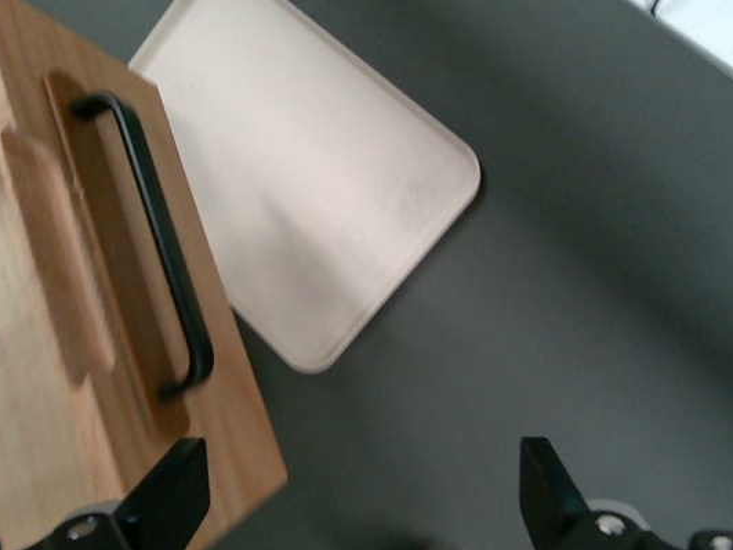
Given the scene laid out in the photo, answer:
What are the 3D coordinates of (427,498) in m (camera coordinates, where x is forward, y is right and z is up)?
(0.504, 0.058, -0.212)

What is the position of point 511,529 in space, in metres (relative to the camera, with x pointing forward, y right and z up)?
(0.483, 0.133, -0.234)

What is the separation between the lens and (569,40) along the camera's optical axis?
18.49 inches

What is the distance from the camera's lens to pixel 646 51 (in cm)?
45.2

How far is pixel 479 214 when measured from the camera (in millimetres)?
492

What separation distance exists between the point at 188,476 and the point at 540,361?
40.1 cm

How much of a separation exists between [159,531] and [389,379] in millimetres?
408

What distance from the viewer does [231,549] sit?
56.1 cm

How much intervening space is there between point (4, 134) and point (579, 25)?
0.450m

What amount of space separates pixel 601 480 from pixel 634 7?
0.421m

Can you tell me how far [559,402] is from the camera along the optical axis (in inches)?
18.60

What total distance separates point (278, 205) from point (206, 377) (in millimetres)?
302

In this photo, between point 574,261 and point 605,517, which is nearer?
point 605,517

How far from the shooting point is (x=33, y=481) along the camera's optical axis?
0.359 m

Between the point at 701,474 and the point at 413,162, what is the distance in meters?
0.375

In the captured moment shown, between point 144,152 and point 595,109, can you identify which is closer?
point 144,152

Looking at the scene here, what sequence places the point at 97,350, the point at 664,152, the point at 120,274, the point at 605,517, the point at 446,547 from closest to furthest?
the point at 605,517, the point at 97,350, the point at 120,274, the point at 664,152, the point at 446,547

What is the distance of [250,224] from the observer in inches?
21.85

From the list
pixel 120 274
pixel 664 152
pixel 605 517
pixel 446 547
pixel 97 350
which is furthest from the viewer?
pixel 446 547

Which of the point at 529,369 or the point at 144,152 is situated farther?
the point at 529,369

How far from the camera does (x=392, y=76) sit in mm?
514

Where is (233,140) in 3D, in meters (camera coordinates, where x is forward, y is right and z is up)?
(0.561, -0.138, 0.141)

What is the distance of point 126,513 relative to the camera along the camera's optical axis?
0.359 feet
